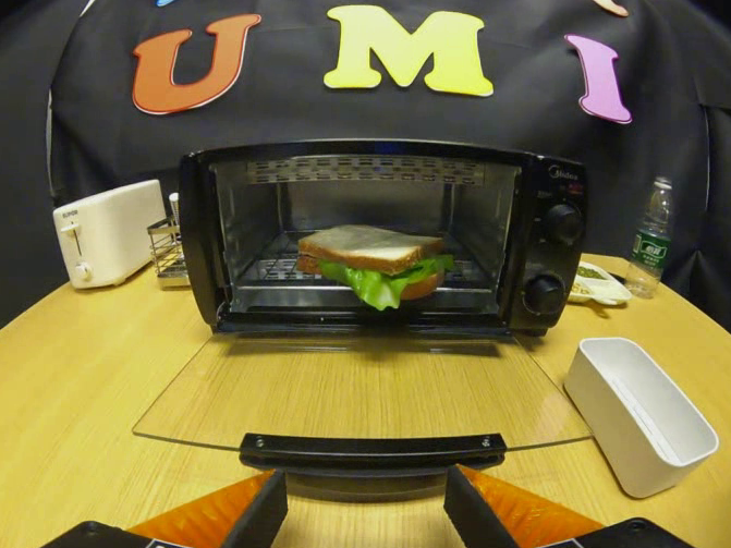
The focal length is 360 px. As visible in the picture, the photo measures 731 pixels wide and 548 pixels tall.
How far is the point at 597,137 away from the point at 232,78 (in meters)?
0.780

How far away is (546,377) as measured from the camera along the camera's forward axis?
0.841 ft

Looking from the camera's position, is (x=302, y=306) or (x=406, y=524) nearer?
(x=406, y=524)

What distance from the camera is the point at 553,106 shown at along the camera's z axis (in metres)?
0.587

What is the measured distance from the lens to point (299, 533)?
5.23 inches

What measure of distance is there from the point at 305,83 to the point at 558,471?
74.7 cm

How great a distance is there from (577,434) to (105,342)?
46.2cm

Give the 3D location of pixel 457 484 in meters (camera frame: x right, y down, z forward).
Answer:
(0.038, 0.095, 0.113)

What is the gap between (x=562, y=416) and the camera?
211mm

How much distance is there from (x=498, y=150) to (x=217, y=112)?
0.585 metres

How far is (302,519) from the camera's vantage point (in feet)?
0.466

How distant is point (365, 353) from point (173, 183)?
1.923ft

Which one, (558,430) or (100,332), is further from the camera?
(100,332)

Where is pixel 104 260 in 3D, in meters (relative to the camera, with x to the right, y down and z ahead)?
(-0.381, -0.041, 0.405)

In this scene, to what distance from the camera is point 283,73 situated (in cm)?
57.2

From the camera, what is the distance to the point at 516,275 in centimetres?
27.9

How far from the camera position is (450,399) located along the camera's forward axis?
0.237 m

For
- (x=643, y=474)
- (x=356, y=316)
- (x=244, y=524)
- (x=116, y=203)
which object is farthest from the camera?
(x=116, y=203)

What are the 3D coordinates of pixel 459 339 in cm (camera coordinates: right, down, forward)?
(9.0, 6.9, 31.6)

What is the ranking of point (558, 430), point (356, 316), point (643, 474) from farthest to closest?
point (356, 316) → point (558, 430) → point (643, 474)

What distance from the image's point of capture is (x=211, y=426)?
20.7 cm

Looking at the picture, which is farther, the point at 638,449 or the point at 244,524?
the point at 638,449

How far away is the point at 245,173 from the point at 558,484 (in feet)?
1.191
